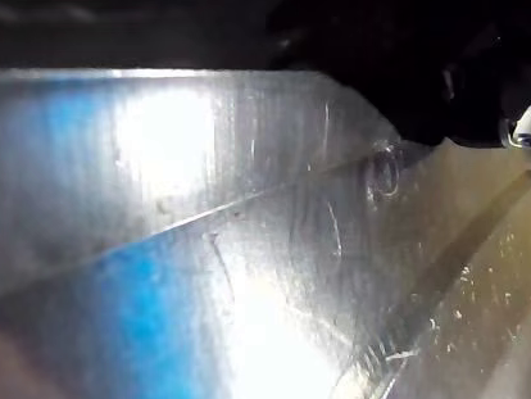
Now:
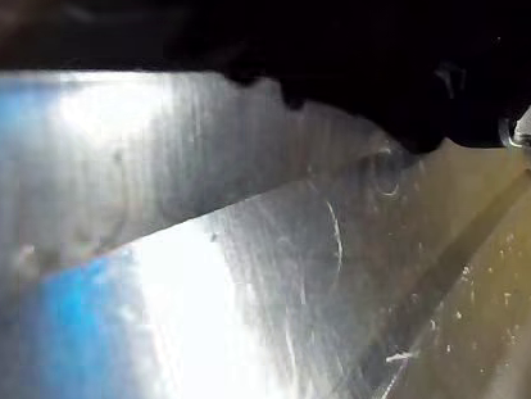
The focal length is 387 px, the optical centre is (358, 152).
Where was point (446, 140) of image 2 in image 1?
on the gripper
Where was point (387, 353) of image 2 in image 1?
moved
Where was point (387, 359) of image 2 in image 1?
moved
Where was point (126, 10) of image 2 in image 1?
on the gripper
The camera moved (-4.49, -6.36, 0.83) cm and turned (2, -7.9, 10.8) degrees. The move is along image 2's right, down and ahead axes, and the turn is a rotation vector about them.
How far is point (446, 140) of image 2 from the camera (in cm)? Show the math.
In image 1: it moves with the camera, so can't triangulate
Depth ≈ 10.5 cm
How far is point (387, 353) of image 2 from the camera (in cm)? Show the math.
In image 1: it moved, so can't triangulate
Depth ≈ 7.8 cm
